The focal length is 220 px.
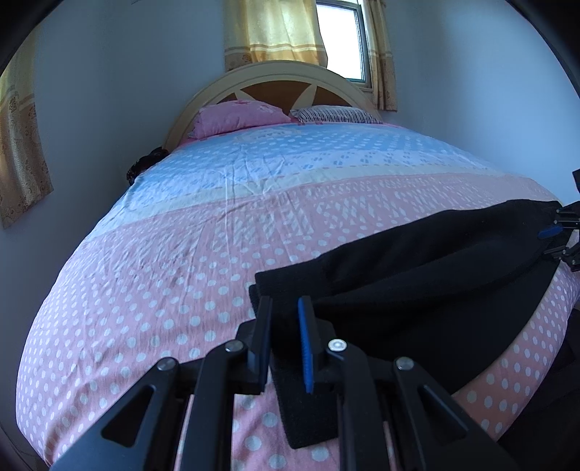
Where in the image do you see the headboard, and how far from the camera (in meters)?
(272, 73), 1.372 meters

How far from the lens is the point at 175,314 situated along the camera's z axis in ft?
0.584

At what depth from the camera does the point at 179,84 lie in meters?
1.300

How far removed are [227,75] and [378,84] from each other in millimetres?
1344

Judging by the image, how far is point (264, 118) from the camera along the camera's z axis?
4.038 feet

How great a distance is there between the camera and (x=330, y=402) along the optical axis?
3.51 inches

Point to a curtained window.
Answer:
[341,40]

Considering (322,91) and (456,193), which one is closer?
(456,193)

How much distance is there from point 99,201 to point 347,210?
1.654 meters

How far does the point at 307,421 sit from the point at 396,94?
2475 millimetres

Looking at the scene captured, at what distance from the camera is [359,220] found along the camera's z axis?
0.935ft

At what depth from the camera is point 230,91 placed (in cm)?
141.3

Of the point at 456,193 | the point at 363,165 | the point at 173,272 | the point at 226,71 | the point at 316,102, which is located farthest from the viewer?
the point at 316,102

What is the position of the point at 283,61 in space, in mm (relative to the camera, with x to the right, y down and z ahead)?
(1, -1521, 1322)

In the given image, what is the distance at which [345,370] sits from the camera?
0.064m

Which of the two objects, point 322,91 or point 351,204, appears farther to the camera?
point 322,91

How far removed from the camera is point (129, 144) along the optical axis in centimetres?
144.0

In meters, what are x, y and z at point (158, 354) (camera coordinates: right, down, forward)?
(-0.101, 0.086, 0.145)

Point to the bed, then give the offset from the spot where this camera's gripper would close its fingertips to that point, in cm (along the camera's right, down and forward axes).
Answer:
(145, 290), offset (-15.0, 1.1, 7.5)

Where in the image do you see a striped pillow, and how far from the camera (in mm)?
[337, 114], 1382 mm

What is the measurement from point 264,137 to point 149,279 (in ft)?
2.807

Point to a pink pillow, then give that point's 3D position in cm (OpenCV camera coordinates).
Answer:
(236, 116), at (-29.7, -83.0, 119.1)
